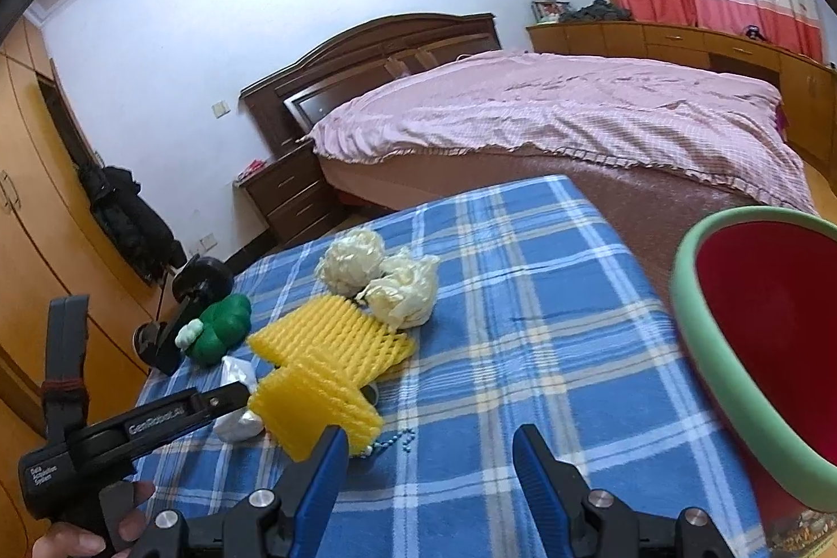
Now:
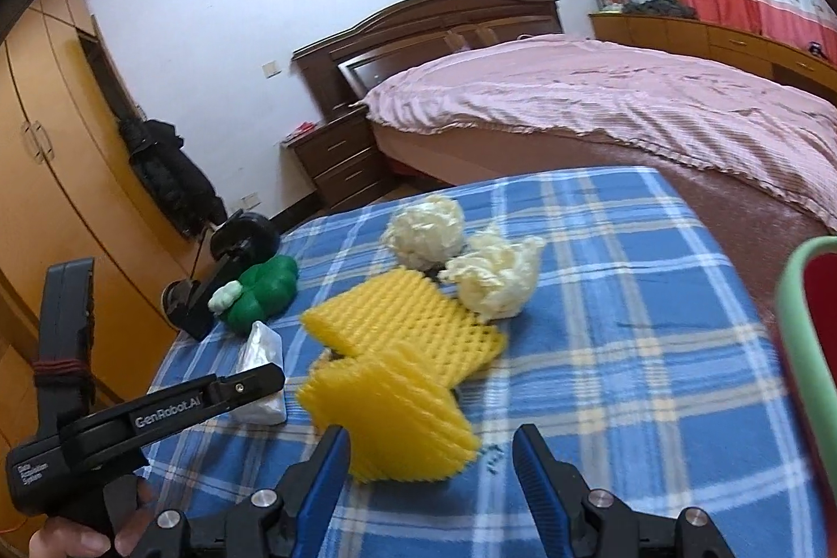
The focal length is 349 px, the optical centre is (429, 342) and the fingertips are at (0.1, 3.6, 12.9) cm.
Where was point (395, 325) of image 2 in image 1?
[319, 339]
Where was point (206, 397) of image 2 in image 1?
[189, 407]
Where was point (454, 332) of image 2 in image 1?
[367, 341]
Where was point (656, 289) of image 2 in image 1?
[551, 284]
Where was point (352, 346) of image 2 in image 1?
[284, 358]
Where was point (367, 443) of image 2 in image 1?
[302, 435]
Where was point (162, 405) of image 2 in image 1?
[151, 415]
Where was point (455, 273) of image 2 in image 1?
[367, 293]
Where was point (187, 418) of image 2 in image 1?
[172, 426]
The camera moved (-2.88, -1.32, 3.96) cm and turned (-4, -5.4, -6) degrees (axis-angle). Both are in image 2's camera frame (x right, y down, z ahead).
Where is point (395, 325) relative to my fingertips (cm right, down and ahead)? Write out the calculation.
In image 1: (319, 339)
Lens distortion: too large to triangulate
Estimated depth ≈ 16.6 cm
Right of the camera = (x - centre x) * depth / focal length = (395 - 429) * 16.6 / 349 = -1.6 cm
Down from the camera = (y - centre y) * depth / focal length = (325 - 342) * 16.6 / 349 = -0.8 cm
From the fingertips = (right, down, depth) - fingertips = (-1.6, -0.8, 16.6) - (0.1, 3.6, 12.9) = (-1.7, -4.4, 3.7) cm
Between the fingers? no
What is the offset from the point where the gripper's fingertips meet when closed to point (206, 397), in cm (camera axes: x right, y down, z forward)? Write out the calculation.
In image 1: (189, 407)
Lens distortion: significant, but it mostly cancels in the depth
Without the rotation = (189, 407) rotated by (4, 5.4, 6) degrees = (232, 357)
Disparity in y = 357 - 397 = -40 px
Pixels from centre = 357 - 342 = 15 px
Depth = (focal length * move down - pixels from centre * move ahead) / disparity = (349 * (-1.32) - 15 * 3.96) / (-40) = (-460.68 - 59.4) / (-40) = -520.08 / (-40) = 13.0 cm
Right of the camera ≈ -9.8 cm
Down from the camera ≈ 2.4 cm
From the fingertips = (right, down, depth) - fingertips = (-9.8, 2.4, 13.0) - (0.1, 3.6, 12.9) = (-9.9, -1.2, 0.1) cm
Between the fingers? no
